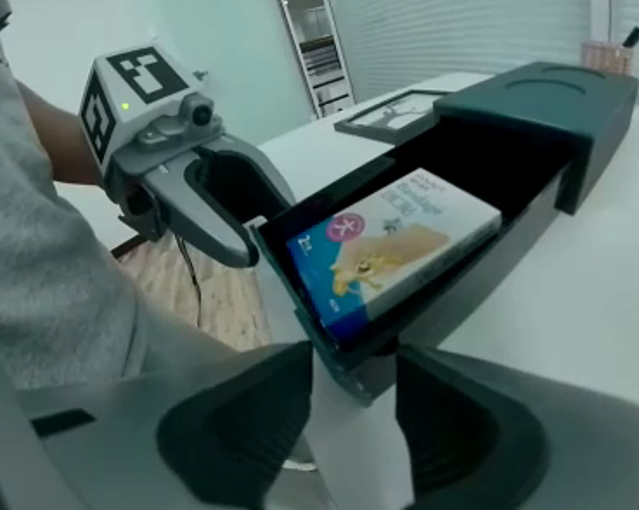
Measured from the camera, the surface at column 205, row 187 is 21 centimeters away.
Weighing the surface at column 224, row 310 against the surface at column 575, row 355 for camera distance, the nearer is the surface at column 575, row 355.
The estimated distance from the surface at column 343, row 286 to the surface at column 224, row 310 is 128 centimeters.
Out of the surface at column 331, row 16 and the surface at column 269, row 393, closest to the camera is the surface at column 269, row 393.
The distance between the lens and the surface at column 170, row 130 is 17 centimeters.
